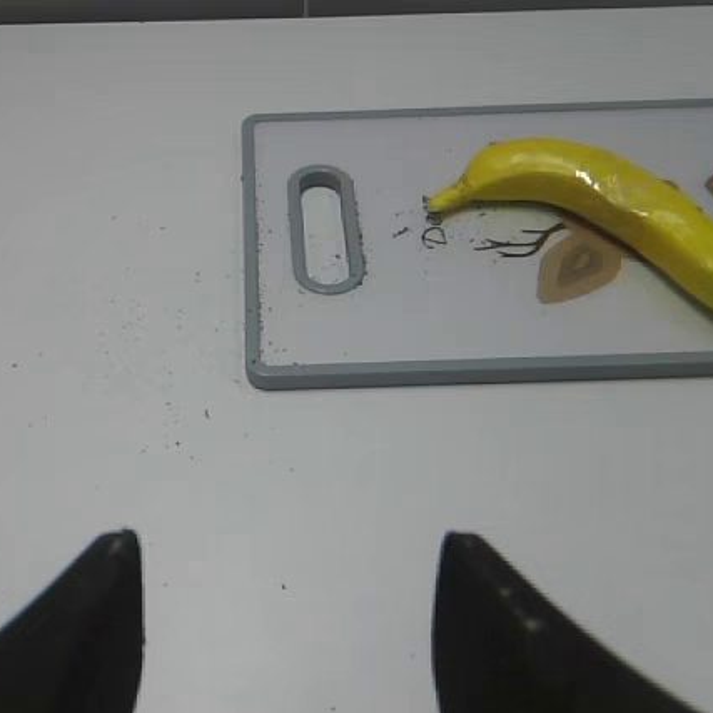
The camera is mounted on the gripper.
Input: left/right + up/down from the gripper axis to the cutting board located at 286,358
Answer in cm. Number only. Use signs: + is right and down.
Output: (0.3, 6.6)
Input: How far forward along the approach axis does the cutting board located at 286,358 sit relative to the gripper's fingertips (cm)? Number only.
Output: 29.7
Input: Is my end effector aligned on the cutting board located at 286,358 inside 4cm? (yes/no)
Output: No
